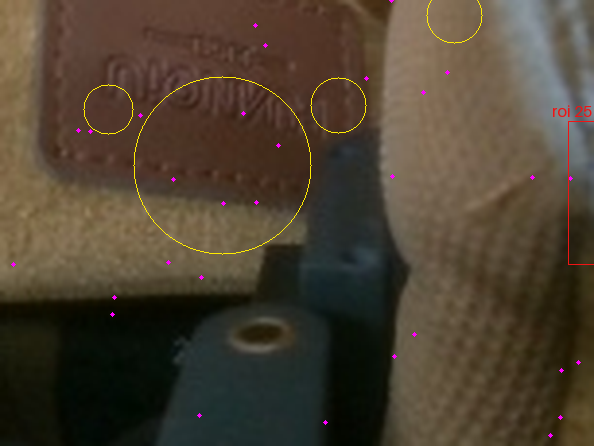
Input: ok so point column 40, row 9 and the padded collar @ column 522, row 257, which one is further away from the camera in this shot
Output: It would be point column 40, row 9.
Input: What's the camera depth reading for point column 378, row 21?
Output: That's 11.4 centimeters.
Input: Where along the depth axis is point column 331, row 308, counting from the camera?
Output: Maybe 7.5 centimeters.
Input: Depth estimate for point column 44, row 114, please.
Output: The depth is 8.9 centimeters.
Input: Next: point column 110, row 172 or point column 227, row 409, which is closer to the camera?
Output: Should be point column 227, row 409.
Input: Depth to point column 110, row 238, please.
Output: Roughly 9.0 centimeters from the viewpoint.
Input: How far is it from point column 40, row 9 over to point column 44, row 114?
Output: roughly 1.2 centimeters
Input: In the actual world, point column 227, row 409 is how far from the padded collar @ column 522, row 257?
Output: I'd say 2.4 centimeters.
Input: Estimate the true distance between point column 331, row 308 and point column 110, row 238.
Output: Estimated: 2.8 centimeters.
